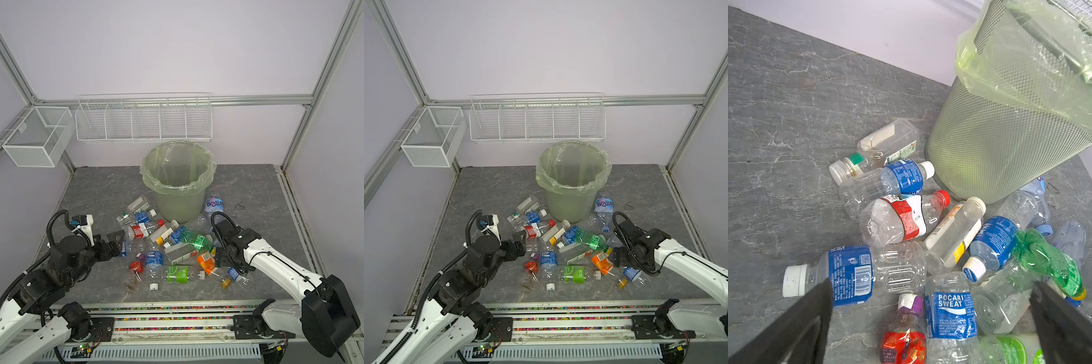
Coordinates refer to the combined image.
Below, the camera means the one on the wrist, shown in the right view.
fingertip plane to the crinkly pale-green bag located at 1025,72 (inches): 7.0
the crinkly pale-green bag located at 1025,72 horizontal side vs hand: right
